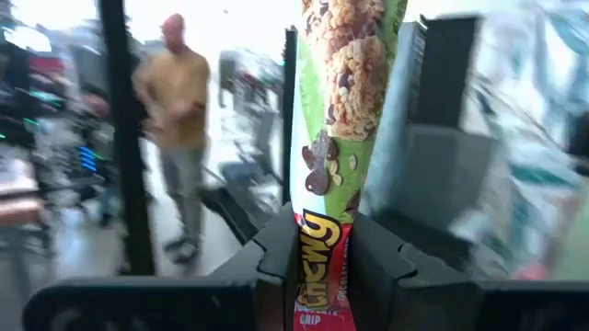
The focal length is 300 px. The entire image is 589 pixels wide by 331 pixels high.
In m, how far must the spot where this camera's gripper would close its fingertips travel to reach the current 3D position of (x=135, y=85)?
0.38

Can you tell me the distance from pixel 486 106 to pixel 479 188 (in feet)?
1.55

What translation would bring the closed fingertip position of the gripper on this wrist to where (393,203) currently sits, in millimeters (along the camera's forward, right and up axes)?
(1775, 604, -208)

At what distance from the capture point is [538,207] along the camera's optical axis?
1.44 metres

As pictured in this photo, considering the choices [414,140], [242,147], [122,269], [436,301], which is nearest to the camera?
[436,301]

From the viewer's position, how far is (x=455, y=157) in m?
1.62

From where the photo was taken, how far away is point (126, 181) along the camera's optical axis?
1.370ft

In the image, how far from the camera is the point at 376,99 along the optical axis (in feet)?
0.26

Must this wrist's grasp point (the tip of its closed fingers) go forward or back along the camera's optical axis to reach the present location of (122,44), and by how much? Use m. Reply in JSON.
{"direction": "forward", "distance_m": 0.260}

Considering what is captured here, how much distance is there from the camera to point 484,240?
151.9 centimetres

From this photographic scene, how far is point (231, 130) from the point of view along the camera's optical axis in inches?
125.43

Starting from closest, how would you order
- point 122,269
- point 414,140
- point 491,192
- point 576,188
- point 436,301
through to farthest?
point 436,301 < point 122,269 < point 576,188 < point 491,192 < point 414,140

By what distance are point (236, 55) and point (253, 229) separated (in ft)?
9.18

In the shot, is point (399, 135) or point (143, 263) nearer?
point (143, 263)

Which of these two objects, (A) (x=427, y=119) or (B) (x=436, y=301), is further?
(A) (x=427, y=119)

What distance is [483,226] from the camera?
1528mm

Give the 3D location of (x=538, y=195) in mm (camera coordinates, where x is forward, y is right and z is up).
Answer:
(1441, 1186, -135)

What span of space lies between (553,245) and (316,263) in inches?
70.55

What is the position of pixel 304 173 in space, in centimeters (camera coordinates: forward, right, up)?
(8.5, 0.2, -0.2)

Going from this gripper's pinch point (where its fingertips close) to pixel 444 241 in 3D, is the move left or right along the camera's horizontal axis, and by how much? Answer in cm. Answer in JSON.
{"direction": "right", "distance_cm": 73.3}

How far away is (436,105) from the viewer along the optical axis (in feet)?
5.93

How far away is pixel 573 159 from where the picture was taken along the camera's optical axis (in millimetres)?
1366

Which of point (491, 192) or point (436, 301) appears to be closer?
point (436, 301)

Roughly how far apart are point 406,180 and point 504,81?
2.460 feet

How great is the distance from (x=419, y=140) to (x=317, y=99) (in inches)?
72.83

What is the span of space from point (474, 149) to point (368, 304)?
1.77 m

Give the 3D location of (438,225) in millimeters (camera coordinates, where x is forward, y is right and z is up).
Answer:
(1669, 800, -326)
